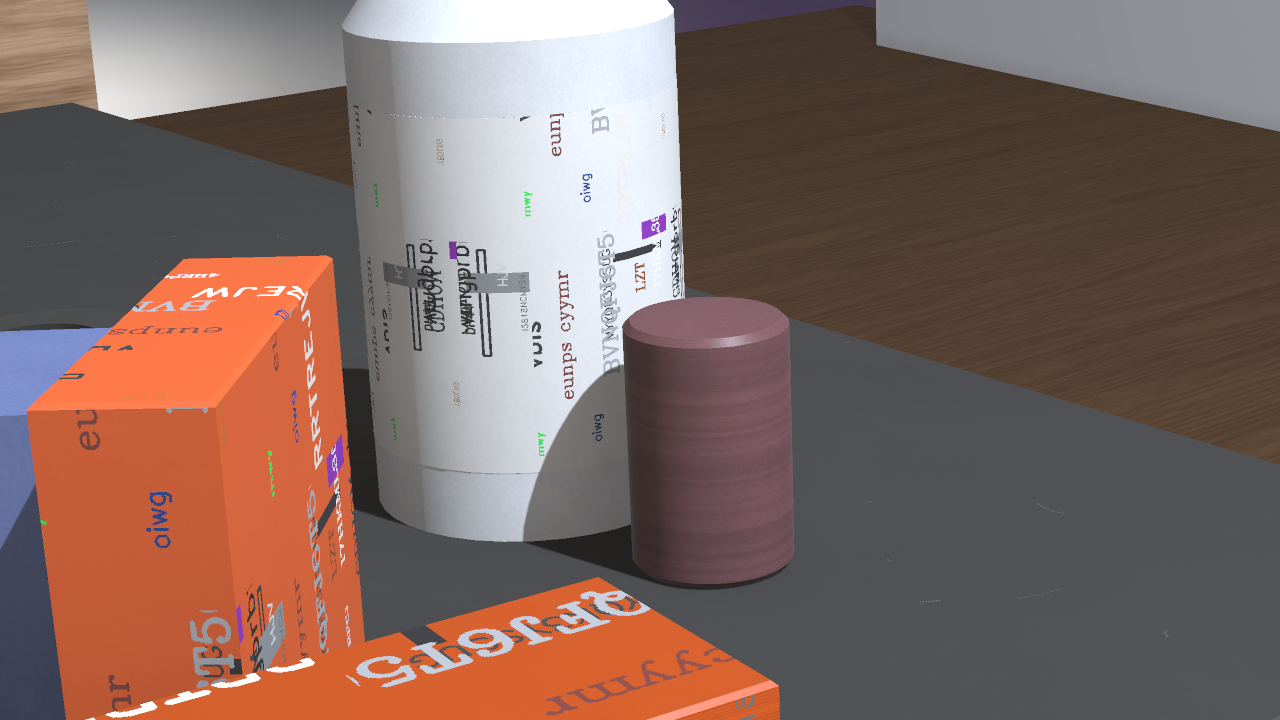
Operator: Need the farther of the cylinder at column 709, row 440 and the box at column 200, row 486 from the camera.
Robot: The cylinder lies farther out.
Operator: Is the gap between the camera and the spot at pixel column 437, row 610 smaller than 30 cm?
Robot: No.
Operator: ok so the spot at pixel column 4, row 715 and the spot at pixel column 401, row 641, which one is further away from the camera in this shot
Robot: The spot at pixel column 4, row 715 lies farther out.
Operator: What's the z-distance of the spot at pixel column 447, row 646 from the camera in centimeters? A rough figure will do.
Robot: Close to 31 cm.
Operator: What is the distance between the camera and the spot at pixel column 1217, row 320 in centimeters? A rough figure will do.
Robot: That's 331 cm.
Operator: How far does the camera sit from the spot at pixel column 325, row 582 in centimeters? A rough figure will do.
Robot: Approximately 37 cm.
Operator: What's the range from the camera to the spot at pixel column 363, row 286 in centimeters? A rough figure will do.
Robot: I'd estimate 47 cm.
